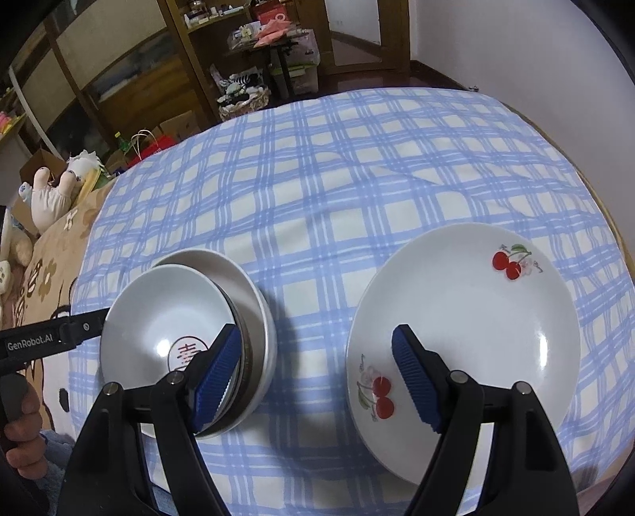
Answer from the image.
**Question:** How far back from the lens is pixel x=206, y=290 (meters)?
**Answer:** Somewhere near 0.147m.

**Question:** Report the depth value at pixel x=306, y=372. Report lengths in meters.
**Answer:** Looks like 0.167m.

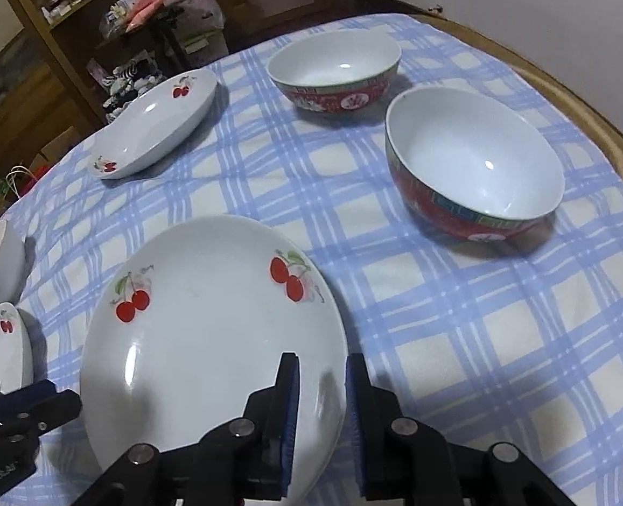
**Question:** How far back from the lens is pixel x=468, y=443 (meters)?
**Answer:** Somewhere near 0.120m.

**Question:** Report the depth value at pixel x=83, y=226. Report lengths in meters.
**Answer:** Looks like 0.280m.

